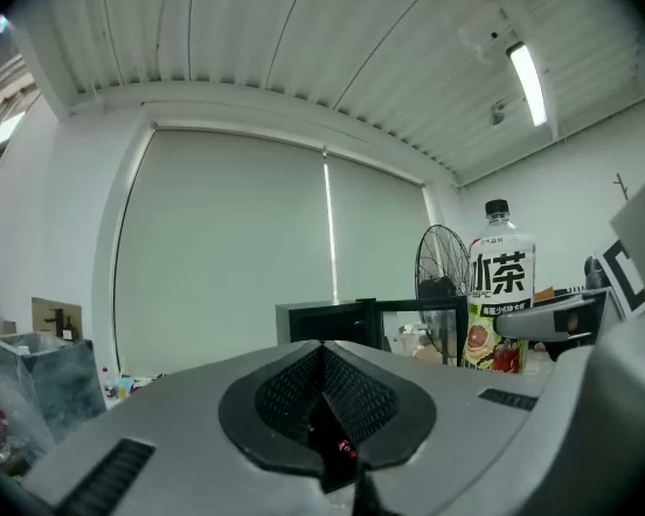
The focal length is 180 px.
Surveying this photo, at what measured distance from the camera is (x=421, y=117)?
1.60m

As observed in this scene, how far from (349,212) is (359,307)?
1.23m

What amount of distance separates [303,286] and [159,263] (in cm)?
114.1

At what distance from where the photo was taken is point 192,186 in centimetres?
120.4

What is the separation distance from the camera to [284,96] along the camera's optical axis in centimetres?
138.2

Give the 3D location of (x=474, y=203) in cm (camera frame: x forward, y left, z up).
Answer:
(253.1, -276.5, 97.6)

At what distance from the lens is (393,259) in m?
1.94

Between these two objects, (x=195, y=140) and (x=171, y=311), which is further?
(x=195, y=140)

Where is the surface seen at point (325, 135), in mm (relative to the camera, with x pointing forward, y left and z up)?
(1673, -32, 1331)

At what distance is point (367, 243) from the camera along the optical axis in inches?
71.55

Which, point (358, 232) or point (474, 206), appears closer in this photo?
point (358, 232)

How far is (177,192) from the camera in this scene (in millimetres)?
1144

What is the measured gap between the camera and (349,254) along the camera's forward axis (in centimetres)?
170.6

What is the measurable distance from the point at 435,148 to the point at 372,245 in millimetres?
1886

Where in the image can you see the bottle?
[497, 291]

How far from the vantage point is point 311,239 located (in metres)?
1.56

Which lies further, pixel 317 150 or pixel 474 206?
pixel 474 206

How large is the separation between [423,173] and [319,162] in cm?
171.0
